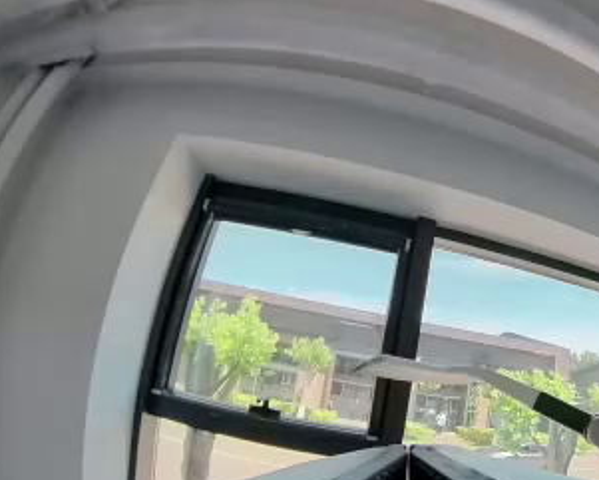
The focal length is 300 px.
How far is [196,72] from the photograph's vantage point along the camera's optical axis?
115.7cm

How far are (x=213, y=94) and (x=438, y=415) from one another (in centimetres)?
149.2

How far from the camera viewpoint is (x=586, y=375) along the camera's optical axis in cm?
88.4

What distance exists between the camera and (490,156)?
937mm

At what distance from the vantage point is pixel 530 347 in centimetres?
98.5

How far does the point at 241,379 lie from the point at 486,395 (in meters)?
0.997

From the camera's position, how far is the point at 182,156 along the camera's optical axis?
1.179 metres

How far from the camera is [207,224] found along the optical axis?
1.313 m

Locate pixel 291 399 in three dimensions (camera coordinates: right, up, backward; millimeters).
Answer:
(-60, -612, -1101)

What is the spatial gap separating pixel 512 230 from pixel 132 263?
137.6 centimetres

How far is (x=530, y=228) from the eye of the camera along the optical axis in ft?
3.041

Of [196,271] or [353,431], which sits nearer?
[353,431]

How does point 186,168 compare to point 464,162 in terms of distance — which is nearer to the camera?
point 464,162

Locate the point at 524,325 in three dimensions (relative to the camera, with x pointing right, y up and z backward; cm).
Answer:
(96.6, -35.5, -102.5)

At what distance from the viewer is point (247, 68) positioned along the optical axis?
1.083m

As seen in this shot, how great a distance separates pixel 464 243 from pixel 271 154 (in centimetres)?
83.3

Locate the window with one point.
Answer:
(295, 347)

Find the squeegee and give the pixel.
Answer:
(454, 375)
